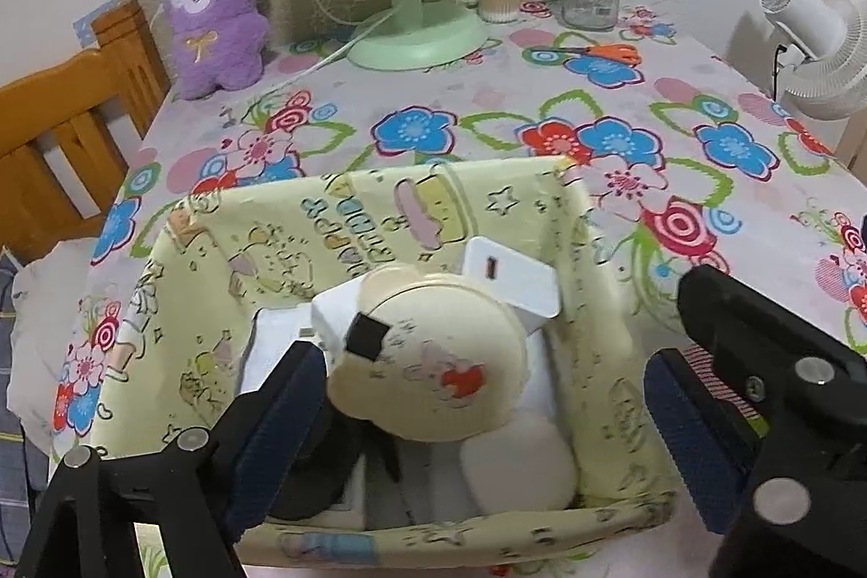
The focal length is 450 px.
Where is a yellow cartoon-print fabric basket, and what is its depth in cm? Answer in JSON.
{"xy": [404, 211], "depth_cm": 20.5}
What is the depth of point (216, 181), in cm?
35.7
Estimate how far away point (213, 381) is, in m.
0.187
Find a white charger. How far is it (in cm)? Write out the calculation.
Position in the image: (514, 277)
Endpoints: (470, 239), (557, 314)
Apparent span = sqrt((557 - 470)^2 + (314 - 239)^2) = 115 px
True span: about 5.0 cm
Depth = focal length * true span / apparent span = 450 * 5.0 / 115 = 19.6 cm
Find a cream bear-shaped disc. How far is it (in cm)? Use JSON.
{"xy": [433, 373], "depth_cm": 17.1}
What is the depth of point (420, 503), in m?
0.176
